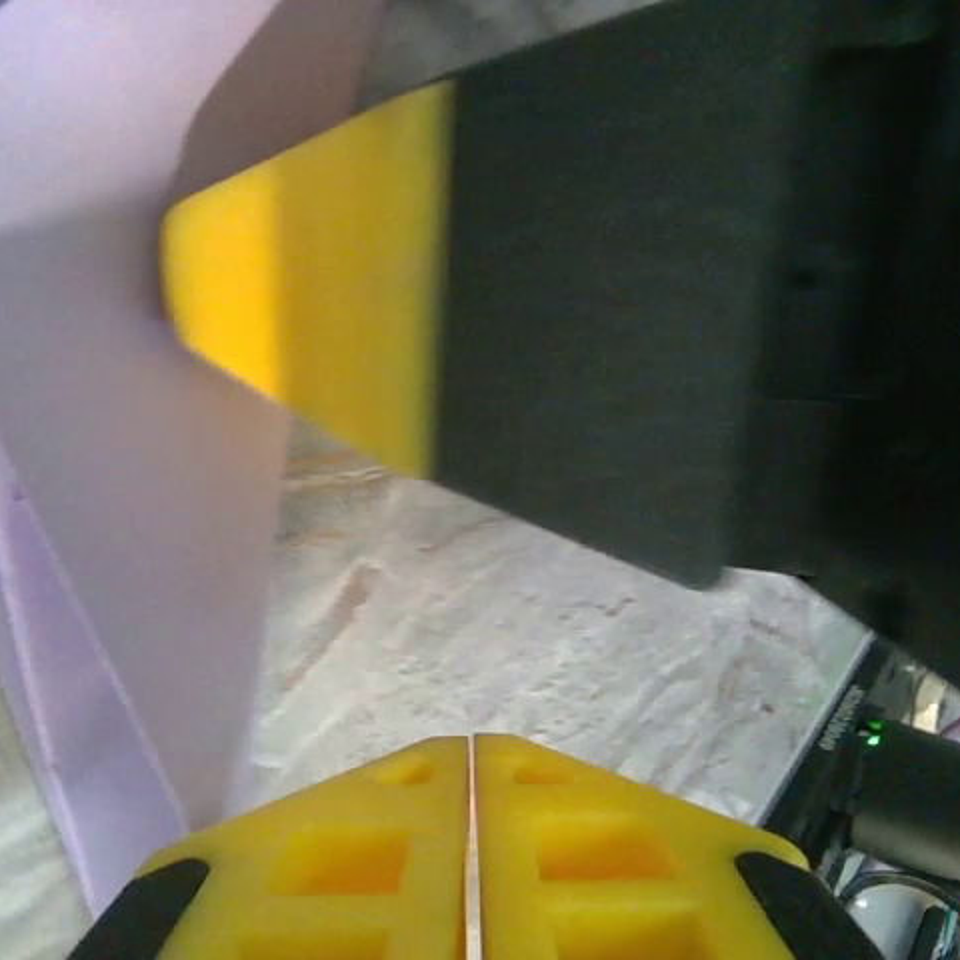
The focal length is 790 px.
Query: What distance along the pointing axis separates the jaws from the sheet @ (87, 401) (inches)? Answer in JSON.
Result: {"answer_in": 0.7}
Query: which way to nudge the arm for the sheet @ (87, 401), left or right
Answer in JSON.
Result: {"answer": "left"}
